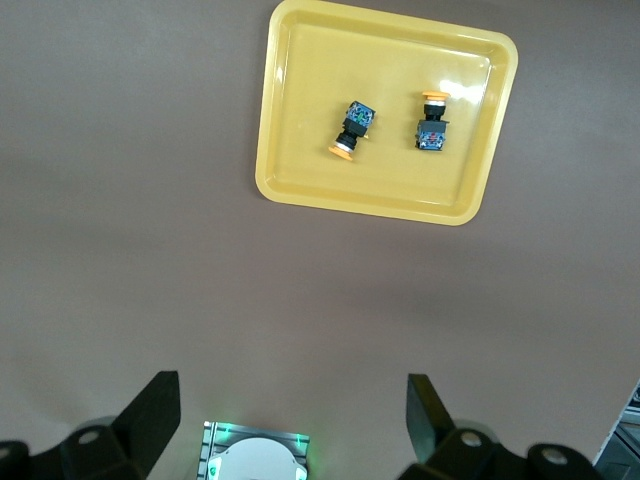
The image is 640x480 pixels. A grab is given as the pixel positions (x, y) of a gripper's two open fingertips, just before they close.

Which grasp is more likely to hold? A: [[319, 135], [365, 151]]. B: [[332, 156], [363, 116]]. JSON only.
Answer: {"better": "A", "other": "finger_hits_object"}

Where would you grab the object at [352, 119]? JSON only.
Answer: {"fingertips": [[334, 121], [368, 139]]}

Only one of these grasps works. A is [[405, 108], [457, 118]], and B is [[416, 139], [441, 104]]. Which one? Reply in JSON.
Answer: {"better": "A", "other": "too_narrow"}

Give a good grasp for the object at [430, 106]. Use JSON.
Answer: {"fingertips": [[408, 121], [448, 122]]}

